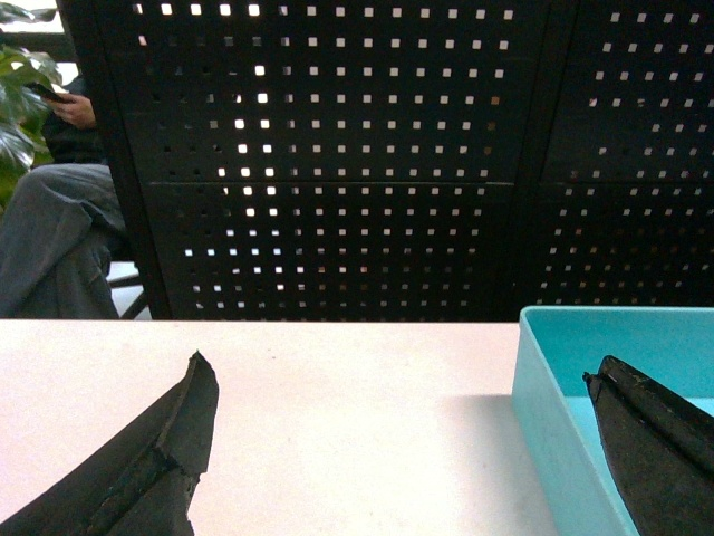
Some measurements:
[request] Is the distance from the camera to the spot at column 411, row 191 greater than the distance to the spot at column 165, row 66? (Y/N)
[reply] Y.
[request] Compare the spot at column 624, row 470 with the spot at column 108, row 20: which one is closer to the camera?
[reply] The spot at column 624, row 470 sits closer.
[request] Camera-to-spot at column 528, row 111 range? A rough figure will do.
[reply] Approximately 66 cm.
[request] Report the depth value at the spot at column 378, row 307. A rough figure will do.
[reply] The depth is 83 cm.
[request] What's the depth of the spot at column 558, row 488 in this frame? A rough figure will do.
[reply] The spot at column 558, row 488 sits about 32 cm away.
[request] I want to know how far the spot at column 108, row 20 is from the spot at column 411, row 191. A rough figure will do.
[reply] My estimate is 47 cm.
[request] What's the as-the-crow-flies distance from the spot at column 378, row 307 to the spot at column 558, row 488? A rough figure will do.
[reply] roughly 53 cm
